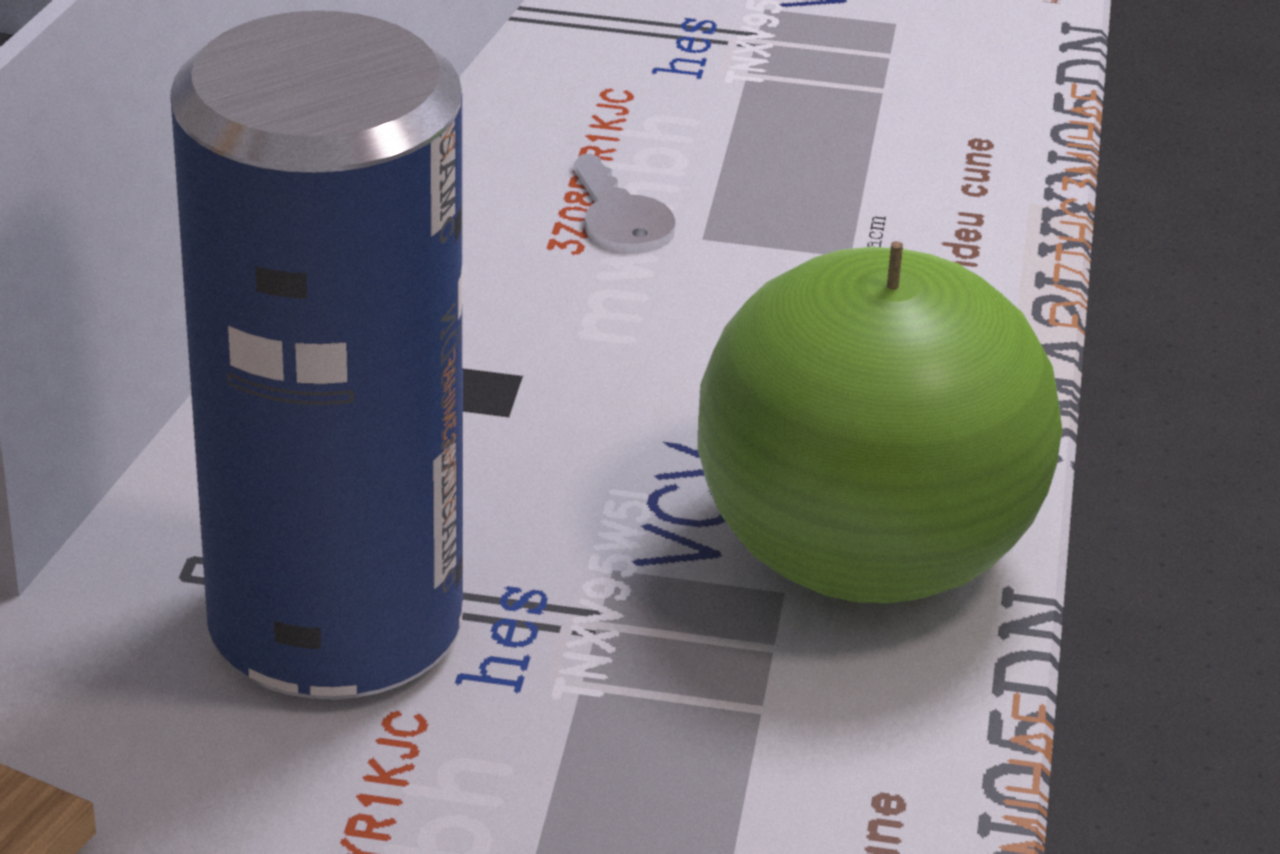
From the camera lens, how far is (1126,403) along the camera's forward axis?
1724 mm

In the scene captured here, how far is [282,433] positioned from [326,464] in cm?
1.0

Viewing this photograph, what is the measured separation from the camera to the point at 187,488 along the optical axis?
2.150 feet

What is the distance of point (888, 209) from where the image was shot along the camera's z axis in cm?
75.7

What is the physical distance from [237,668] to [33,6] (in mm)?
239

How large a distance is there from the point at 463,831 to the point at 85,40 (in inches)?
6.88

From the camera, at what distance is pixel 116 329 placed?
63.8 cm

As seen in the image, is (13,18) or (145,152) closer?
(145,152)

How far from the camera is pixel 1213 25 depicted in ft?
6.851

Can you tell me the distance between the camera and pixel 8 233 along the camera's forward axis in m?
0.582

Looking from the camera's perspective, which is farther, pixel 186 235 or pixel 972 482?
pixel 972 482

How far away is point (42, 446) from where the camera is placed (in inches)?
24.32

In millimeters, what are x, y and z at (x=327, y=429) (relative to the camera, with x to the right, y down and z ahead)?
(-59, 0, 555)

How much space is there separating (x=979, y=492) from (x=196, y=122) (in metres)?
0.175

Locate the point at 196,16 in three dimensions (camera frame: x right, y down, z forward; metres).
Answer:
(-0.096, -0.089, 0.638)

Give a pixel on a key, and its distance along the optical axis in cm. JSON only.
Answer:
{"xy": [622, 212], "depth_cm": 74.5}

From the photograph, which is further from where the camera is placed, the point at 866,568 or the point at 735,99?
the point at 735,99

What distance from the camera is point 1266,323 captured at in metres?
1.795
